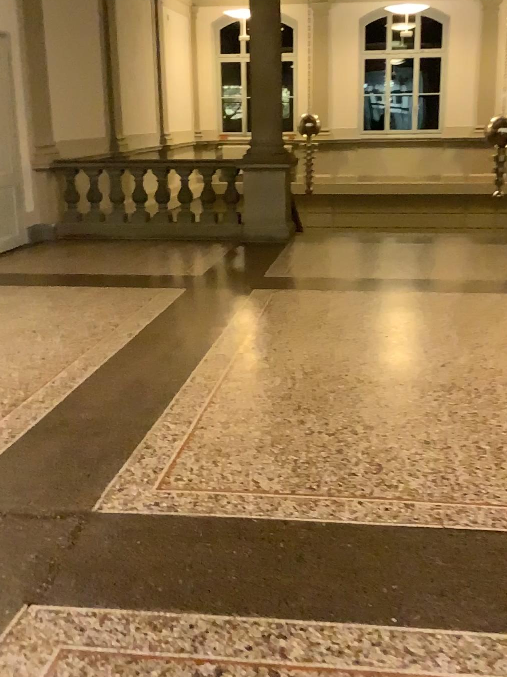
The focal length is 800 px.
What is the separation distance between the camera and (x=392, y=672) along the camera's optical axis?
6.69 ft

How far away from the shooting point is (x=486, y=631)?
217cm

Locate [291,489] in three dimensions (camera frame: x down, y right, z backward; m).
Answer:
(0.56, 0.14, -3.02)

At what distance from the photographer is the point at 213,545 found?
262cm

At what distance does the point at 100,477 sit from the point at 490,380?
204 centimetres

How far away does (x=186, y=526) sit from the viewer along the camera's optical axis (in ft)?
9.01

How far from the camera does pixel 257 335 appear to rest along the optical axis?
4820mm

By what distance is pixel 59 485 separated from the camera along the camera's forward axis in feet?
10.2

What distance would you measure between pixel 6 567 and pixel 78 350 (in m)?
2.25

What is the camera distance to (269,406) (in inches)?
151

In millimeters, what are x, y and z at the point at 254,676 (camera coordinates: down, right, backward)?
(845, 3, -2052)

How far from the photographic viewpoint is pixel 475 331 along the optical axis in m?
4.73

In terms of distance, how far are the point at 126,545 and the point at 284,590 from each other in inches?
22.4

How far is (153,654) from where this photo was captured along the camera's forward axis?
2133mm

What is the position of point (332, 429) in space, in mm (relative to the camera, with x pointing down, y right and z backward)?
(401, 354, -3569)

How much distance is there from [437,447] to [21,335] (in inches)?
110
